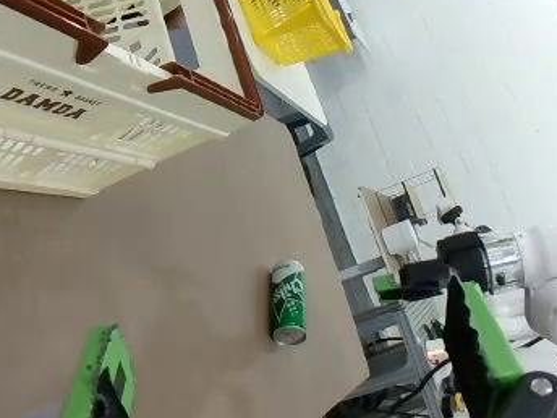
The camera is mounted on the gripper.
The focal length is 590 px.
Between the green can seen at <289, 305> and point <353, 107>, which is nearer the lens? the green can seen at <289, 305>
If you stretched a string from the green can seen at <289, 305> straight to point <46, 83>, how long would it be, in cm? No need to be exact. about 61 cm
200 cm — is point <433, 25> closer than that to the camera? no
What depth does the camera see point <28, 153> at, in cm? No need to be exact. about 41 cm
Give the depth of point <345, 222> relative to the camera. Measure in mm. about 4711 mm
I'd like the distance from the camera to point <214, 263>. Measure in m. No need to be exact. about 0.78 m
